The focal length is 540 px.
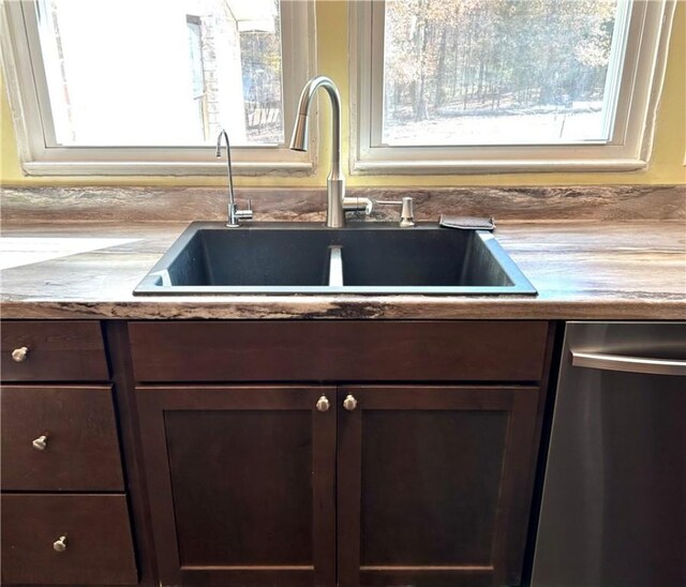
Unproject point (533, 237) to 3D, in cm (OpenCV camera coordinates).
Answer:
(52, -15, 147)

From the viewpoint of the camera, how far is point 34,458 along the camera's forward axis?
1.16 m

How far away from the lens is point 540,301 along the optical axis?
1034 millimetres

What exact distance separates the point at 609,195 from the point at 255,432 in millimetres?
1232

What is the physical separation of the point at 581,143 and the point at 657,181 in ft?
0.84

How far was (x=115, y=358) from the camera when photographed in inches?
43.4

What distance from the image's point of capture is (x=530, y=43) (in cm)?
153

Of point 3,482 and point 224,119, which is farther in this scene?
point 224,119

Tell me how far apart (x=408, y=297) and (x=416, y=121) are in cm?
78

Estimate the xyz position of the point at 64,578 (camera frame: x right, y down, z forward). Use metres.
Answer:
(-0.66, 0.68, 1.29)

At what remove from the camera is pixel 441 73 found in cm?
157

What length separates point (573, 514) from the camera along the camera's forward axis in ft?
3.92

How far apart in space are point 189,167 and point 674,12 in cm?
143

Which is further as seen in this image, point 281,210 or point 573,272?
point 281,210

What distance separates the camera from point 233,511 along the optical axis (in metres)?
1.22

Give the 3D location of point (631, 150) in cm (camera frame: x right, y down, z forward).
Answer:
(86, -43, 161)

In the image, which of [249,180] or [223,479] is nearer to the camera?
[223,479]

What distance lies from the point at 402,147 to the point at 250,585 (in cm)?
125

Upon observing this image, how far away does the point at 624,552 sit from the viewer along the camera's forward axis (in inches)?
48.4

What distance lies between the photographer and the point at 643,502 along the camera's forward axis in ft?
3.87

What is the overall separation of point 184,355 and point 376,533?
606 mm
